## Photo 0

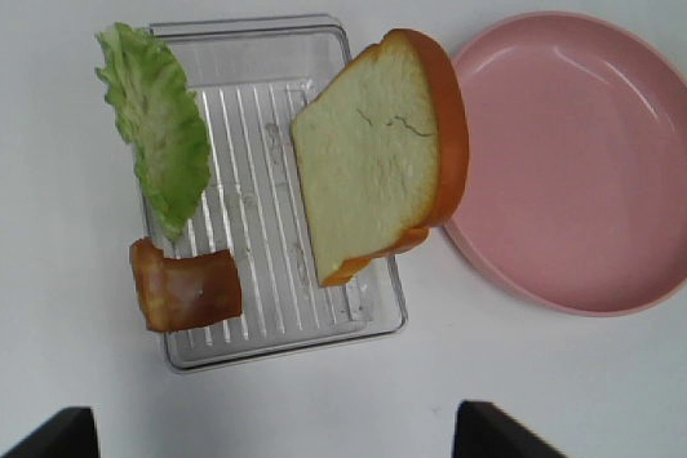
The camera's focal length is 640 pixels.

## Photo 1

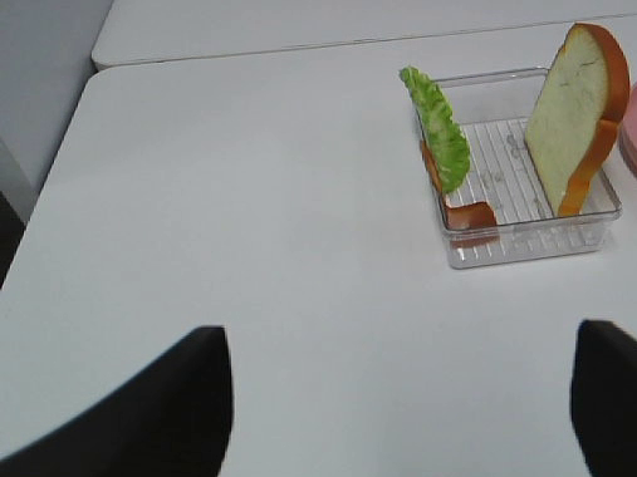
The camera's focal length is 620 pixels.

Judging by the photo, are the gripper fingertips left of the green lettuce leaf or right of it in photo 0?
Right.

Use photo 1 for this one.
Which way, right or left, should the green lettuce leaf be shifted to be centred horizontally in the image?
Left.

